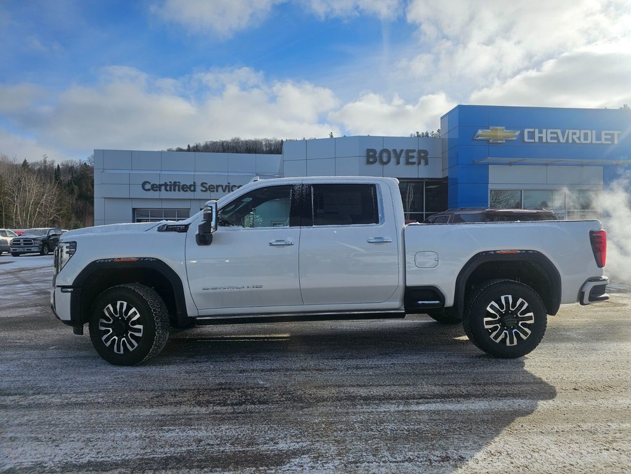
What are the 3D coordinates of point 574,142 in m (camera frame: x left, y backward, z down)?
(-13.71, -22.52, -5.00)

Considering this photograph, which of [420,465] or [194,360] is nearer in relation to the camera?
[420,465]

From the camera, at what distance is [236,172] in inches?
1294

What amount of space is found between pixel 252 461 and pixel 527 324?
347 cm

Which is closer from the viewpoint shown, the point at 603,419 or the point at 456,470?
the point at 456,470

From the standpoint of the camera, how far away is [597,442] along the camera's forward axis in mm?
3090

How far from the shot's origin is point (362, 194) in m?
5.04

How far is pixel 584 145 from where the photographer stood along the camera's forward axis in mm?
22531

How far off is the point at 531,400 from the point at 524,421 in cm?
48

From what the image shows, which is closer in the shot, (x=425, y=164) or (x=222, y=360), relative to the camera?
(x=222, y=360)

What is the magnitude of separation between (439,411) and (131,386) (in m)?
2.94

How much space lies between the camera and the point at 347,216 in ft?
16.2

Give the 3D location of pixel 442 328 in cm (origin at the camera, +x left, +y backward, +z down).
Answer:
(-200, -670, 143)

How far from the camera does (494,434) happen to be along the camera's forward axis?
126 inches

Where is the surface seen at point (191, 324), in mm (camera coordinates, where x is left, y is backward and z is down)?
(1598, -5477, 1130)

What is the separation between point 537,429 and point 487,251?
6.78ft

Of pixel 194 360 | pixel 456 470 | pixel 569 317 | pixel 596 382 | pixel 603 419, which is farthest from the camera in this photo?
pixel 569 317

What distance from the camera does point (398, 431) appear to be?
10.7ft

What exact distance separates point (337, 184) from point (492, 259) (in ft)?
6.49

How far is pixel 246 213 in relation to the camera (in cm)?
491

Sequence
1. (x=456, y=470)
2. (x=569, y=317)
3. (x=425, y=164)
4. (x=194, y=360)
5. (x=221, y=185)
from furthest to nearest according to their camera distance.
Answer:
(x=221, y=185), (x=425, y=164), (x=569, y=317), (x=194, y=360), (x=456, y=470)

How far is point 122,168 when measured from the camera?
102 feet

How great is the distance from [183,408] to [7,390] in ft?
6.25
